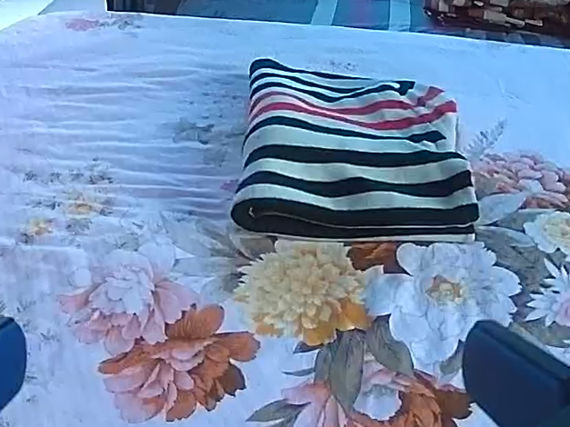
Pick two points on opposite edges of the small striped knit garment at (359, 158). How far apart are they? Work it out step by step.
Physical size: about 20.7 cm
Endpoints: (243, 143), (470, 173)
Size in the image = sqrt((470 - 243)^2 + (173 - 143)^2) = 229 px
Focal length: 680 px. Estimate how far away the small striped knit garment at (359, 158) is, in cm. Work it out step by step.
Distance from the camera = focal length * physical size / size in the image = 680 * 20.7 / 229 = 61.5 cm
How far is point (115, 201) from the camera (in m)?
0.638
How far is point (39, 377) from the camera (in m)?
0.459
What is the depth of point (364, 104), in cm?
70.3
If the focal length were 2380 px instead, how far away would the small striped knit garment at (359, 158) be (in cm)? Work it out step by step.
Distance from the camera = focal length * physical size / size in the image = 2380 * 20.7 / 229 = 215.1 cm
